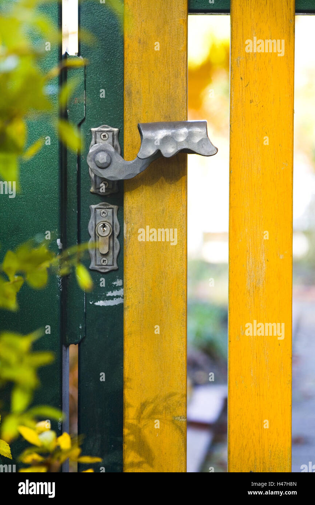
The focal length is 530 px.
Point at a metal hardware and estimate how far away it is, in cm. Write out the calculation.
Pixel: (150, 148)
Opposite edges: (89, 165), (206, 132)
Size in the image = √((206 - 89)² + (165 - 132)²) = 122 px
True size ≈ 12.5 cm
Depth = focal length · true size / size in the image = 530 · 12.5 / 122 = 54.3 cm
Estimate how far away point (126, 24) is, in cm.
56.1
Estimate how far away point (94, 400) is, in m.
0.575
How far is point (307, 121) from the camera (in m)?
0.623
